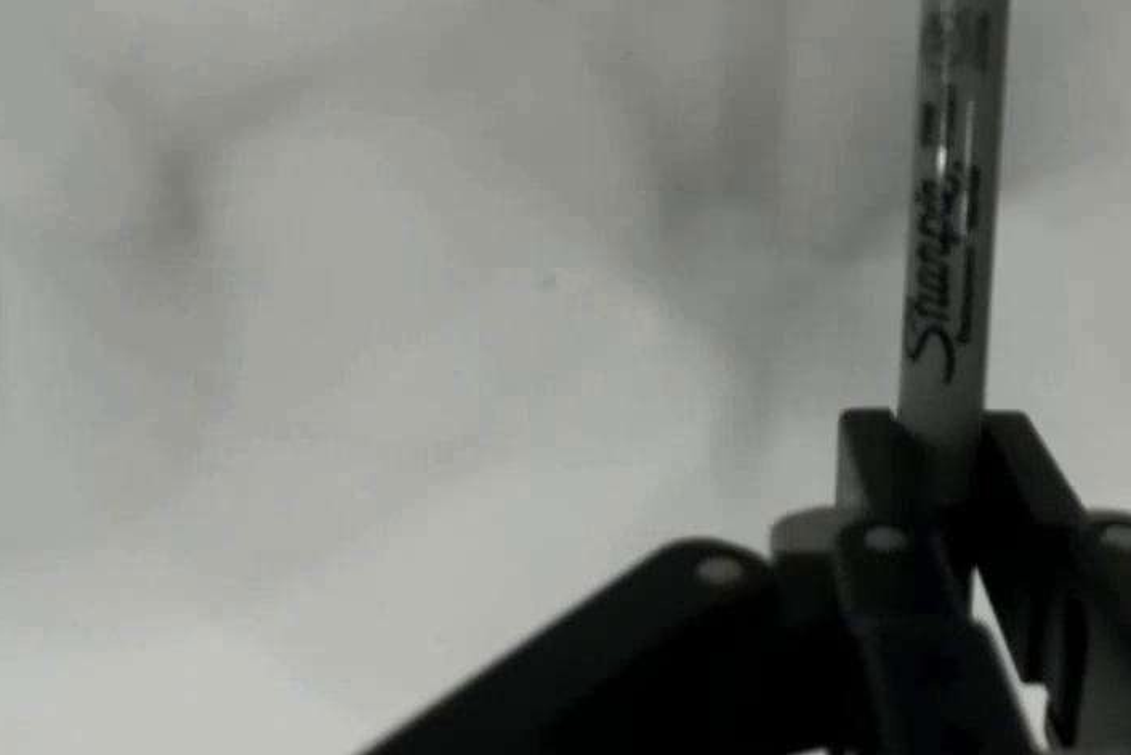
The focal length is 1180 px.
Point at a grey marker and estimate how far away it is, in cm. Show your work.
Position in the image: (960, 132)
Opposite edges: (914, 153), (1000, 158)
Apparent size = sqrt((1000 - 914)**2 + (158 - 153)**2) = 86 px
Actual size ~ 1.1 cm
Distance = focal length * actual size / apparent size = 1180 * 1.1 / 86 = 15.1 cm
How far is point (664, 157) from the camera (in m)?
0.228
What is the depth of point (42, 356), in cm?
25.0
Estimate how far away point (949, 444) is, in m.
0.159
